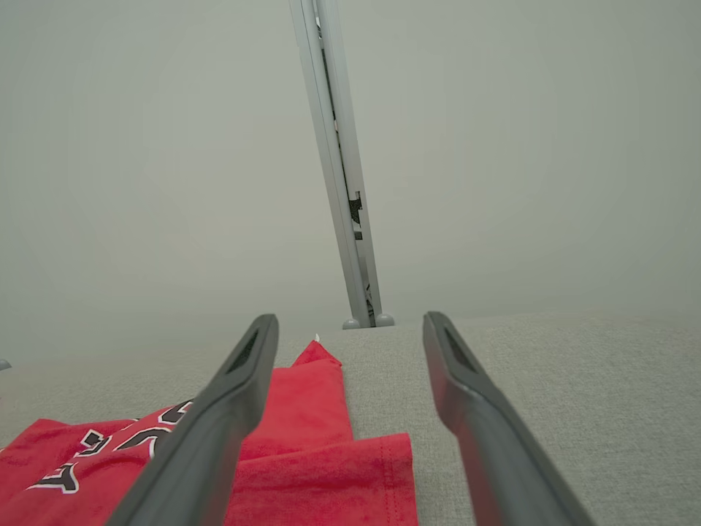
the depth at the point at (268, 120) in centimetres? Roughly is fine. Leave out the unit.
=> 65
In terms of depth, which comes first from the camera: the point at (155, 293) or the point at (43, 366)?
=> point at (43, 366)
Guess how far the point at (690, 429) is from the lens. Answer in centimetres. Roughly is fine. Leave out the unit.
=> 25
